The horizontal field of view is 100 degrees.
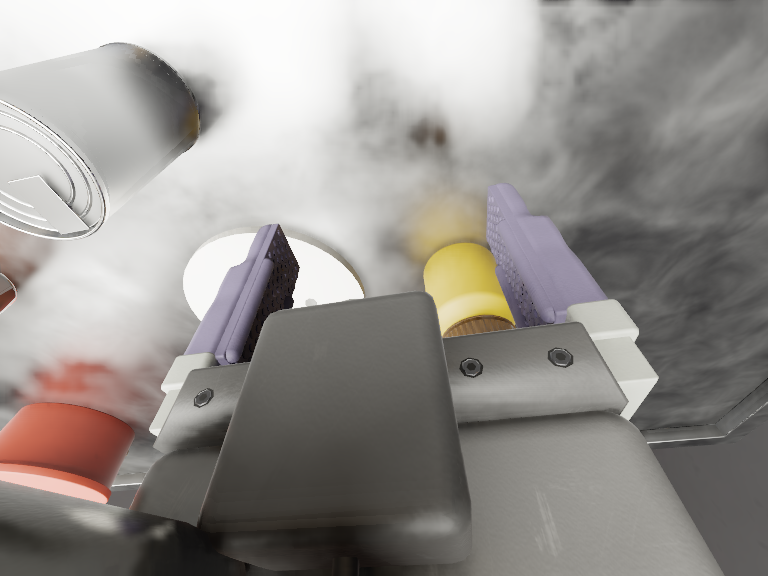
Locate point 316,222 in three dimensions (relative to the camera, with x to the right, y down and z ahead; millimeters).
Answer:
(-50, -49, 243)

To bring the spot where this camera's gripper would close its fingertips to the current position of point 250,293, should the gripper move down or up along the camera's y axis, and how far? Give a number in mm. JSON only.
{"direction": "down", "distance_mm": 30}

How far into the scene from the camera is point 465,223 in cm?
24.5

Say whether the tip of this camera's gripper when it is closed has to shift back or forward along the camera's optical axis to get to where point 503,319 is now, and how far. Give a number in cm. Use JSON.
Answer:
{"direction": "forward", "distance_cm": 4.9}

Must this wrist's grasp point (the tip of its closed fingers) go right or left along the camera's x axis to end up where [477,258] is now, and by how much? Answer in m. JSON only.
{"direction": "right", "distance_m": 0.068}

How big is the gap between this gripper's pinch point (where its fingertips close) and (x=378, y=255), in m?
0.11

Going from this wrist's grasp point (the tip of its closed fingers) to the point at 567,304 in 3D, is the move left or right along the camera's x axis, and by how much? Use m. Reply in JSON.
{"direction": "right", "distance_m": 0.048}

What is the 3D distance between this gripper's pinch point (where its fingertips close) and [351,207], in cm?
8.7

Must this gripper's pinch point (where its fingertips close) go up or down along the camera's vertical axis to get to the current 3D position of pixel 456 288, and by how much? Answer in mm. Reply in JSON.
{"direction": "down", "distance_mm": 28}

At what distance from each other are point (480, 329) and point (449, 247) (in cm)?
8.0

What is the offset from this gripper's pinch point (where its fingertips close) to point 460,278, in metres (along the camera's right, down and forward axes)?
(0.052, 0.021, 0.068)

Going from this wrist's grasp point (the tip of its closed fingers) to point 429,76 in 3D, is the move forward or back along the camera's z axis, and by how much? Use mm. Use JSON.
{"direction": "forward", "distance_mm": 24}

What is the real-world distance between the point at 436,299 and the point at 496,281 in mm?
43

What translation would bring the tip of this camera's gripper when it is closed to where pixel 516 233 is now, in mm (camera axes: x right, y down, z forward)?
(46, 9, -43)

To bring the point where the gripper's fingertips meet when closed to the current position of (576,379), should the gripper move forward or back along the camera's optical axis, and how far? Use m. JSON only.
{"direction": "back", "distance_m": 0.094}

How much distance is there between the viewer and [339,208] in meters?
0.23

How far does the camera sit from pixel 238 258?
0.831 ft

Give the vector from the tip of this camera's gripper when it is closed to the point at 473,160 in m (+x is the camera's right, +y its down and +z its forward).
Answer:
(0.058, -0.055, 0.056)

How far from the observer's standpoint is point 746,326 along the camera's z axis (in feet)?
1.09

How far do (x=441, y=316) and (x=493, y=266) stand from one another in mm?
57
